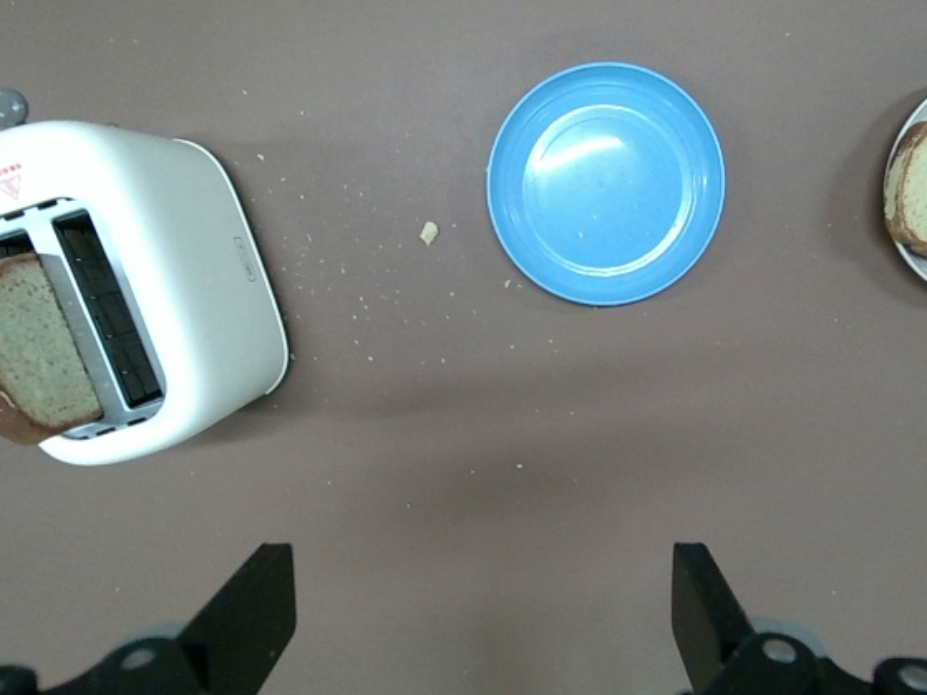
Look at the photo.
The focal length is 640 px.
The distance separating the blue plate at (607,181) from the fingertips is 0.427 m.
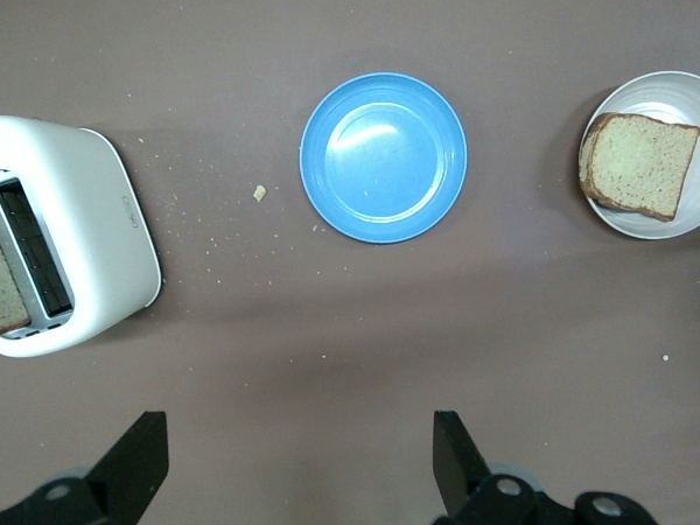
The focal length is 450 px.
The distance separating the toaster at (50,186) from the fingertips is 0.360 m.
